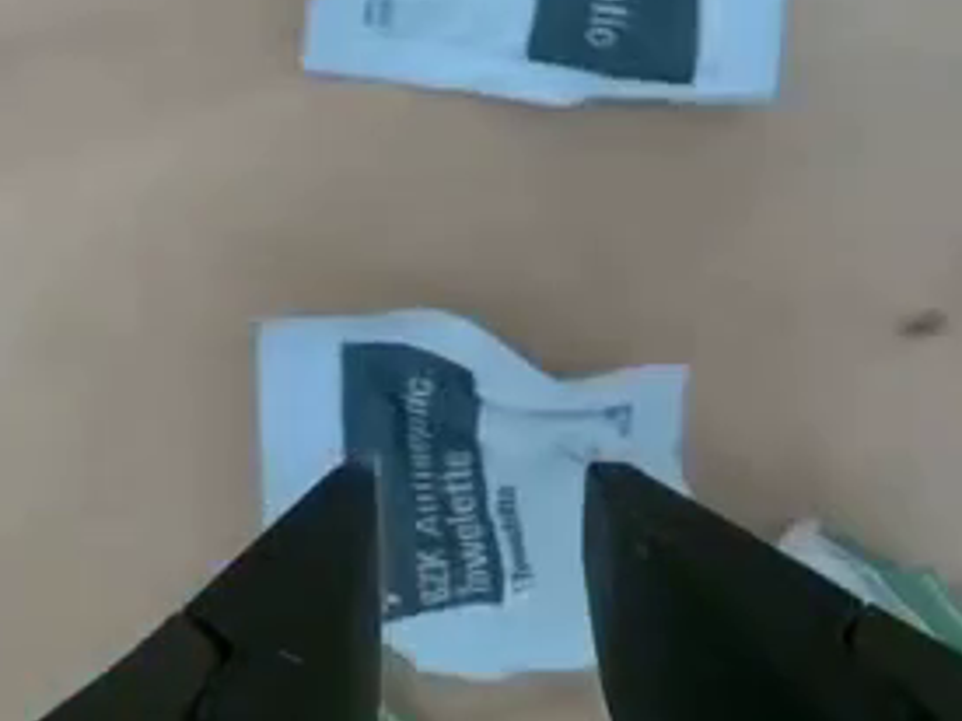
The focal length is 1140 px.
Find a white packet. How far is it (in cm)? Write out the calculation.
Pixel: (397, 393)
Edge pixels: (472, 327), (472, 677)
Size in pixels = 677 − 327 = 350 px
Physical size ≈ 4.7 cm
Depth = focal length × physical size / size in pixels = 1140 × 4.7 / 350 = 15.3 cm
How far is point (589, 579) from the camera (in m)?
0.10
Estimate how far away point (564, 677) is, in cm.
15.5
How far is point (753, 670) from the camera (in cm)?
6.8
